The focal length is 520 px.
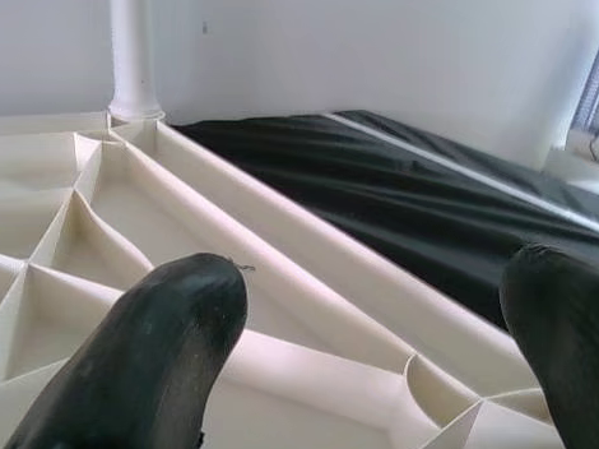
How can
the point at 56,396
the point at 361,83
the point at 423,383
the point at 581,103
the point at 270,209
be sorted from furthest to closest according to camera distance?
1. the point at 581,103
2. the point at 361,83
3. the point at 270,209
4. the point at 423,383
5. the point at 56,396

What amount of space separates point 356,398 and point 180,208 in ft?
0.746

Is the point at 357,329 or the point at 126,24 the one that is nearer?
the point at 357,329

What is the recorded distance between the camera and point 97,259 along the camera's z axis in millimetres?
328

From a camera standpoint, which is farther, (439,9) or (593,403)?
(439,9)

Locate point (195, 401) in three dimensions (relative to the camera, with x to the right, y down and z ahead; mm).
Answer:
(-16, 27, 77)

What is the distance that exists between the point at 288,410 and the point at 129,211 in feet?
0.794

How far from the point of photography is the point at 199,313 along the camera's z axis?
78 millimetres

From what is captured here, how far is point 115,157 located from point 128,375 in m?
0.432

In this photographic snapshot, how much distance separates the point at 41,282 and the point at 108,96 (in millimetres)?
265

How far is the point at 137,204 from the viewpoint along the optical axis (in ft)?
1.405

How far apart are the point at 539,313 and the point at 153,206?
38.4 centimetres

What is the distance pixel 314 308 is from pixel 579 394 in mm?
240

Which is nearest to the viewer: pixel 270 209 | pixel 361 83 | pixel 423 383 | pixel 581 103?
pixel 423 383

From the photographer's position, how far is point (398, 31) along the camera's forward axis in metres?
0.814

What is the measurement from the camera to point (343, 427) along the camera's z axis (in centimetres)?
23.4

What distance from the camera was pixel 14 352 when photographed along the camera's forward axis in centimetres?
24.2

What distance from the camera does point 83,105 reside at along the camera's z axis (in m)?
0.468

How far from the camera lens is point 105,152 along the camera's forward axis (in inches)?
18.01

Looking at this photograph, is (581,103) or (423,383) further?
(581,103)

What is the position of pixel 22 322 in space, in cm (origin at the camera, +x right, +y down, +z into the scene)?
(-13.8, 4.9, 25.4)

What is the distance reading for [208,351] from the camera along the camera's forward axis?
8.2 cm

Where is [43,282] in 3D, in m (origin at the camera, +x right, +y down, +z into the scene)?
(-0.132, 0.030, 0.266)
